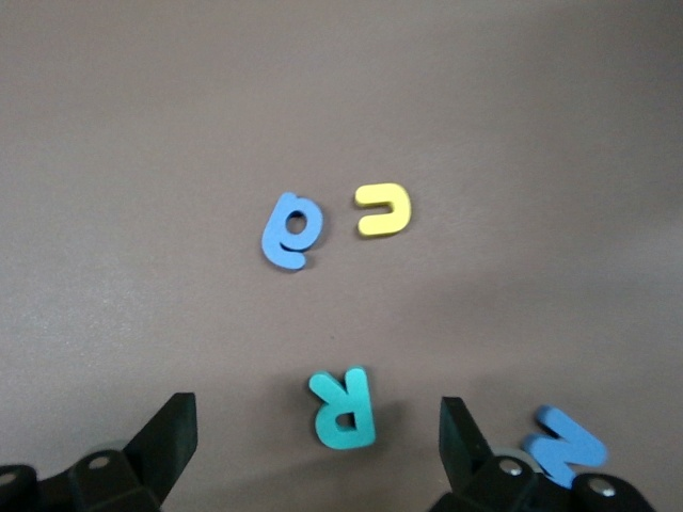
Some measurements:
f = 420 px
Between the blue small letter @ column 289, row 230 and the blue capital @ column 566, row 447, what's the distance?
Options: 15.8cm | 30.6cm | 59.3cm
15.8cm
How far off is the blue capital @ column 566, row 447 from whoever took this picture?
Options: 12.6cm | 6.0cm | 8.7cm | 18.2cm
18.2cm
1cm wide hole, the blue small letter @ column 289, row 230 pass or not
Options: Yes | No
No
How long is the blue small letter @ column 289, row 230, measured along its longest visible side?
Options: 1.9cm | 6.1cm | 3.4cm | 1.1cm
3.4cm
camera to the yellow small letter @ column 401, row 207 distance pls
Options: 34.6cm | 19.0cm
19.0cm
